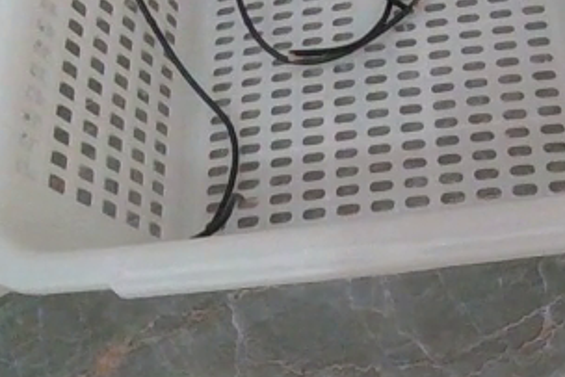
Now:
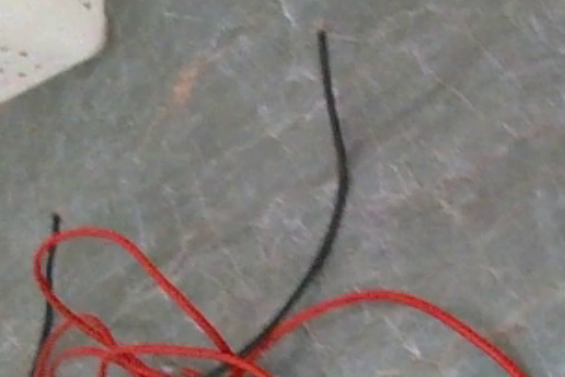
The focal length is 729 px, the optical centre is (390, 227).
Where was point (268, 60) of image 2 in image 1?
[209, 364]
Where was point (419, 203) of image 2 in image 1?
out of view
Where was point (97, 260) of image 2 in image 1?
out of view
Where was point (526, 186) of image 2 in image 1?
out of view
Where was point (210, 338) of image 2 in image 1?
out of view
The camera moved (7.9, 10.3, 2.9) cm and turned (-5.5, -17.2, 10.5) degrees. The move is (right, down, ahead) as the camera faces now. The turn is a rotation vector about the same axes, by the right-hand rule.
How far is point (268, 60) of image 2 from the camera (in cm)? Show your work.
Match in image 1: (209, 364)
Lens distortion: small
Without the rotation = (209, 364) rotated by (5.5, 17.2, -10.5) degrees = (452, 300)
Parallax in y = 300 - 60 = 240 px
Pixels from centre = 300 - 227 = 73 px
Depth = (focal length * move down - pixels from centre * move ahead) / parallax = (729 * 10.3 - 73 * 2.9) / 240 = (7508.7 - 211.7) / 240 = 7297 / 240 = 30.4 cm
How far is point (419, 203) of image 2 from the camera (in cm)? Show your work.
Match in image 1: out of view, so can't triangulate
Depth ~ 25.2 cm
